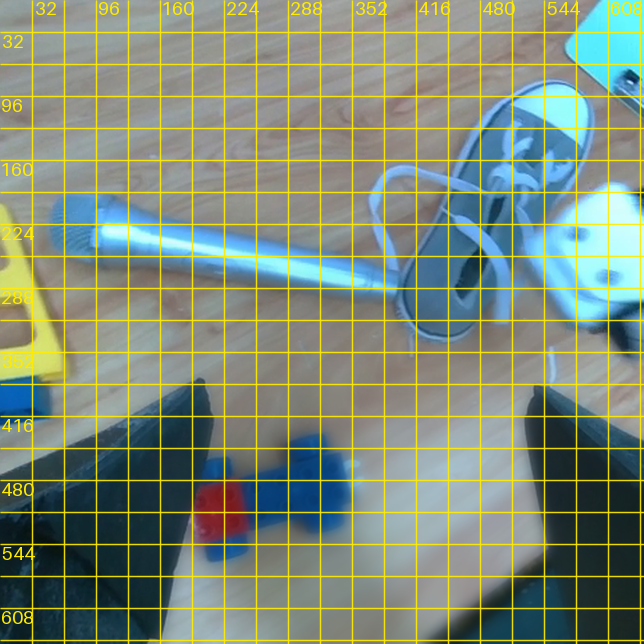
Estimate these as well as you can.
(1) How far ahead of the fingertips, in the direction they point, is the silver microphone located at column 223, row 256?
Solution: about 7.9 inches
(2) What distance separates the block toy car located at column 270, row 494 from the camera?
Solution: about 13.7 inches
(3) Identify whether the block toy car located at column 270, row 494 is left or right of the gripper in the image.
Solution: left
